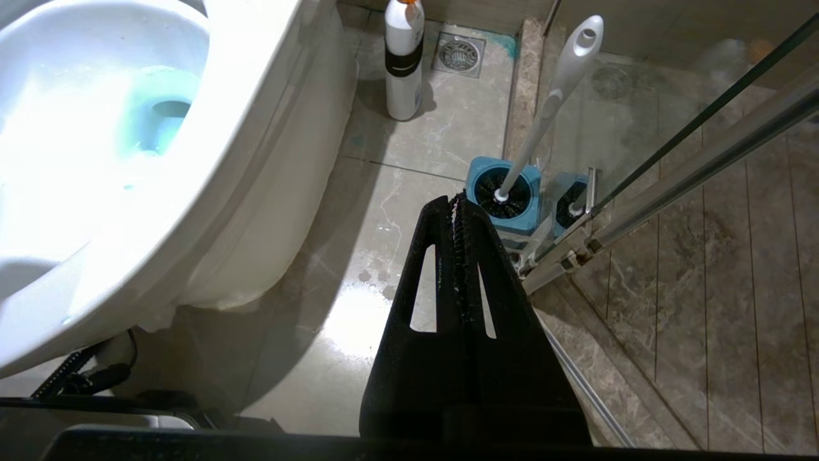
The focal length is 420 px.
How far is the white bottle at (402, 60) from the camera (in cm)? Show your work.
Actual size ~ 5.6 cm
Endpoints: (385, 60), (420, 60)
Size in the image = 420 - 385 = 35 px
Depth = focal length * actual size / size in the image = 420 * 5.6 / 35 = 67.2 cm
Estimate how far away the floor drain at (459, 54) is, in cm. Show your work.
Actual size ~ 9.3 cm
Endpoints: (437, 49), (481, 59)
Size in the image = sqrt((481 - 437)**2 + (59 - 49)**2) = 45 px
Depth = focal length * actual size / size in the image = 420 * 9.3 / 45 = 86.8 cm
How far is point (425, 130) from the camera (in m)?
0.798
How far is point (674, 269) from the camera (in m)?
0.697
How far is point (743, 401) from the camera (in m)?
0.636
